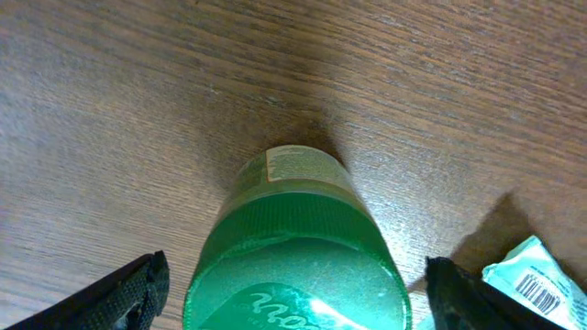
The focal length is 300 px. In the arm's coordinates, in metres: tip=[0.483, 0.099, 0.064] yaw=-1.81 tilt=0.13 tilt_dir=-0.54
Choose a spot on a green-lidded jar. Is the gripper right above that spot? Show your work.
Green-lidded jar: at (295, 261)
Where the gripper would land: (290, 273)
Offset right in the picture ≈ 0.001 m
Offset up in the picture ≈ 0.017 m
Picture right, in the arm's axes = (cos(yaw), sin(yaw)) = (cos(-1.81), sin(-1.81)) = (-0.237, -0.972)
Picture up, in the arm's axes = (-sin(yaw), cos(yaw)) = (0.972, -0.237)
Move = offset right × picture right + offset up × picture up = 0.001 × (-0.237, -0.972) + 0.017 × (0.972, -0.237) = (0.016, -0.005) m
Goal = tip + move = (0.483, 0.099) + (0.016, -0.005) = (0.499, 0.094) m
Distance to move = √(0.016² + (-0.005)²) = 0.017 m
Lined up (within 0.02 m)? 0.017 < 0.02, so yes
